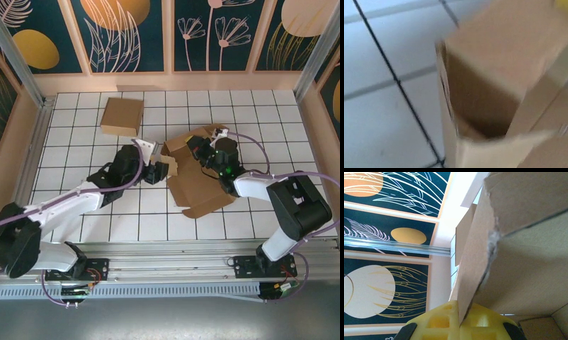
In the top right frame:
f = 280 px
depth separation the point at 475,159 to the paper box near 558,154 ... 13.4 cm
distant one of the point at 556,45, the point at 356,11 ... the point at 356,11
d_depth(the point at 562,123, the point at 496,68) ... 15.6 cm
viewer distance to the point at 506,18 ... 15.2 cm
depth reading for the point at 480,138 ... 17.4 cm
